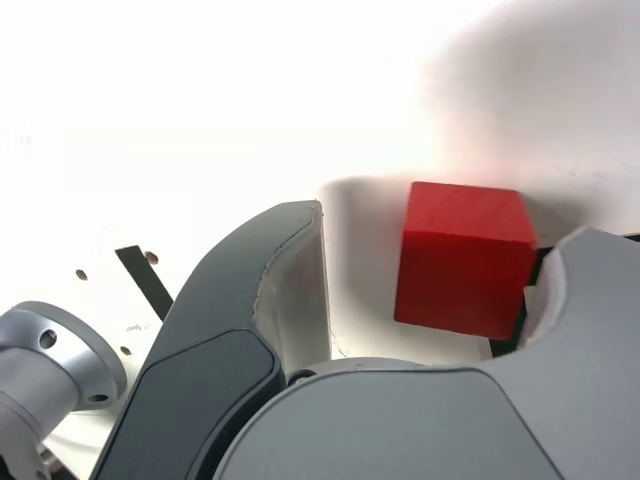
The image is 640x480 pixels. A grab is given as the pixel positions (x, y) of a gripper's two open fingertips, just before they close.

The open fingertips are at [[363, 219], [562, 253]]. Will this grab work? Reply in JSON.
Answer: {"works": true}

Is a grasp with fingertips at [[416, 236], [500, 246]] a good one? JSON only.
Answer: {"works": false, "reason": "too_narrow"}

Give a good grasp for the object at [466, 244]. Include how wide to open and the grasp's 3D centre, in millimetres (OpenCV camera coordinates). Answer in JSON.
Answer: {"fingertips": [[377, 230], [545, 252]], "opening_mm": 64, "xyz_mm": [56, 0, 154]}

